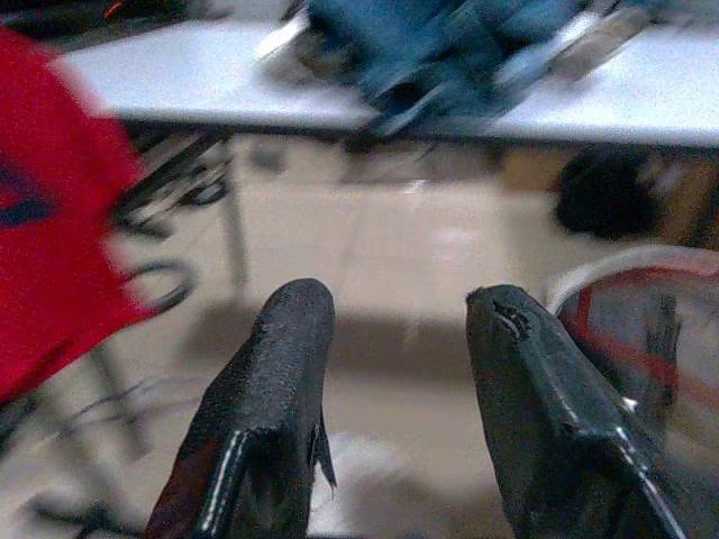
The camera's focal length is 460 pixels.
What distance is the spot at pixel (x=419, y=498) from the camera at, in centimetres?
83.0
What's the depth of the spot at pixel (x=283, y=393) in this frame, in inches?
2.4
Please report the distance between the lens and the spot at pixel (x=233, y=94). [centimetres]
46.1
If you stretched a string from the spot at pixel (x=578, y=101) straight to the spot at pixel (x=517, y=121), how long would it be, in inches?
4.5
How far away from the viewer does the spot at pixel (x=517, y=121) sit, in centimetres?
38.5
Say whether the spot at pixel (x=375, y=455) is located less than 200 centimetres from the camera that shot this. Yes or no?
yes
